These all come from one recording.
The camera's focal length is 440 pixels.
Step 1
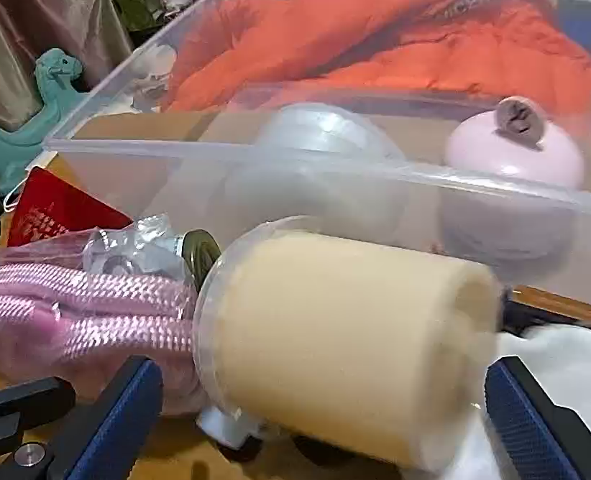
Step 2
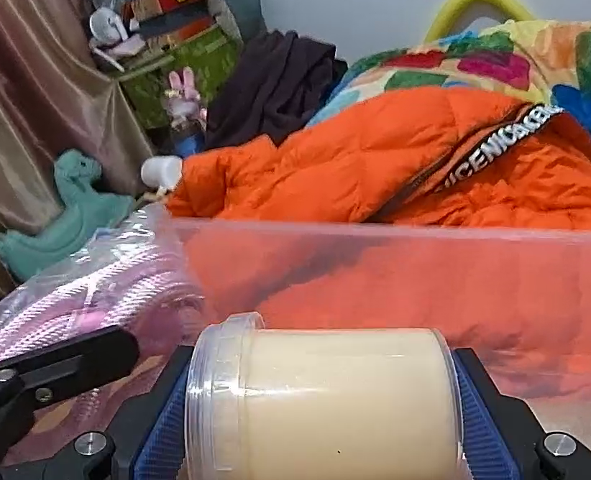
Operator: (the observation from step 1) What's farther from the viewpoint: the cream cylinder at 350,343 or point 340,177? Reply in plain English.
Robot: The farther one is point 340,177.
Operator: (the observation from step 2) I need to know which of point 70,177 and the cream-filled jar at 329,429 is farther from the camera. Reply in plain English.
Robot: Point 70,177, it's more distant.
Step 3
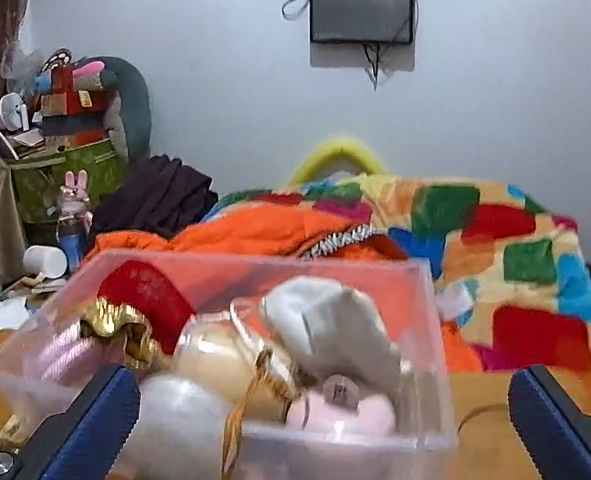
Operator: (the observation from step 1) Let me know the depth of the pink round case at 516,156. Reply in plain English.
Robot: Maybe 14.7 centimetres.
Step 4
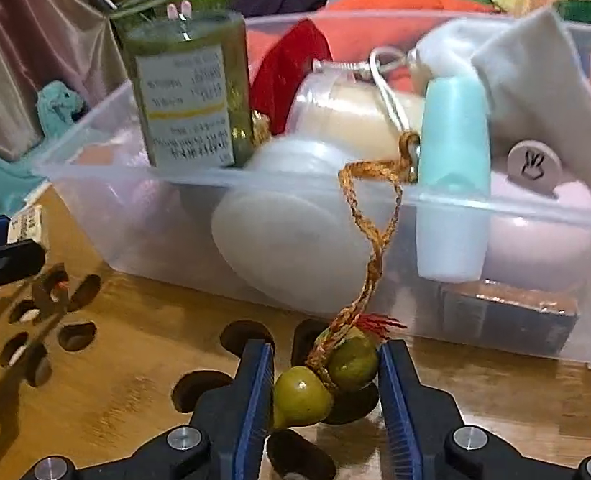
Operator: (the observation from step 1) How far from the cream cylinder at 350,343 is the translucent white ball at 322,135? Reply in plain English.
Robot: Around 7.5 centimetres.
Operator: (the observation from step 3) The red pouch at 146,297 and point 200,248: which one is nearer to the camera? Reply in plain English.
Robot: I'd say the red pouch at 146,297.
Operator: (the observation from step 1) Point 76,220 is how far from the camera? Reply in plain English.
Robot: It's about 19.6 centimetres away.
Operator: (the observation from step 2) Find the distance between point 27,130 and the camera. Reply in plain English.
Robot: 159.9 centimetres, roughly.
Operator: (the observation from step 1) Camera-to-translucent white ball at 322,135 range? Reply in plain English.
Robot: I'd estimate 14.2 centimetres.
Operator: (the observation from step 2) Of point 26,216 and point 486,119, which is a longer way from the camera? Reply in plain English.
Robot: The farther one is point 26,216.
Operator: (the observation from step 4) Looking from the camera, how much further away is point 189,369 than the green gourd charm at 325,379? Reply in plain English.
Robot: 5.7 centimetres behind.
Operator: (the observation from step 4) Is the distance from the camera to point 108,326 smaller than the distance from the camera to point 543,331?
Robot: No.
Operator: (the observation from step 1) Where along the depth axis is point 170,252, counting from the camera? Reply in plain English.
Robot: Point 170,252 sits about 12.9 centimetres away.
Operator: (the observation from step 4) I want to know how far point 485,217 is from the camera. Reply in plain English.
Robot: 10.5 centimetres or so.
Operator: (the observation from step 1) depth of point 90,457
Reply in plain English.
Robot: It's roughly 7.1 centimetres from the lens.
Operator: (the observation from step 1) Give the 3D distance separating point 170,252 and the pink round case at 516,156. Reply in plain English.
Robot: Roughly 12.4 centimetres.
